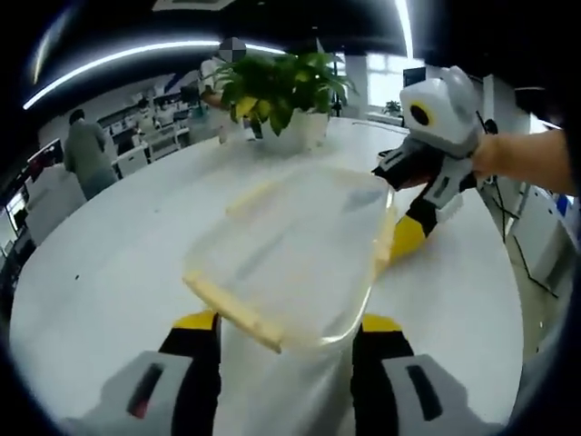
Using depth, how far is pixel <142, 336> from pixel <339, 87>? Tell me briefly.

Straight line: 23.1 inches.

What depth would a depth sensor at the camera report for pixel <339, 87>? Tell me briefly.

About 14.9 inches.

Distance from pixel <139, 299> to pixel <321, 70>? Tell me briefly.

About 21.0 inches apart.

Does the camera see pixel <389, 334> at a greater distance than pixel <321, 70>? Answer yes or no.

no

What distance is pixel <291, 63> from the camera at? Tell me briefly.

Estimated at 12.8 inches.

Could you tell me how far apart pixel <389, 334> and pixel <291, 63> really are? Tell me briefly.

Close to 19.6 inches.

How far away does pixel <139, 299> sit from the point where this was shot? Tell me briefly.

It's roughly 5.9 inches from the lens.

